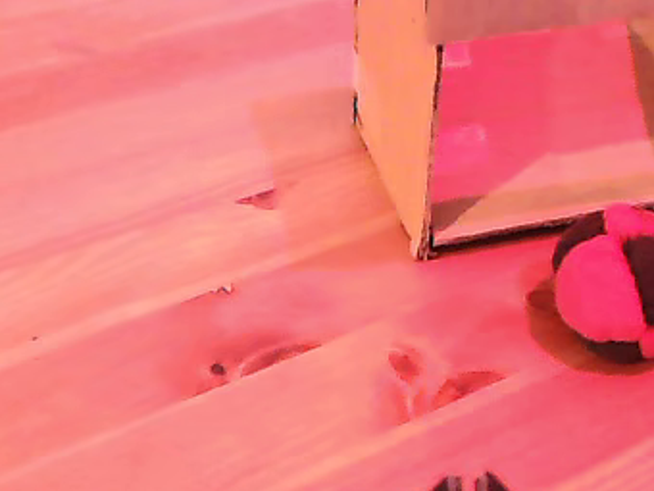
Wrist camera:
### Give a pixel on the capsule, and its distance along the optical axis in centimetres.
No capsule in view, so I can't say.

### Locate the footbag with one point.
<629, 282>

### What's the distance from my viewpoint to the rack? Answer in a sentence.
I can't see the rack here.

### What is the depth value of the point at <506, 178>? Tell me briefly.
Approximately 36.9 cm.

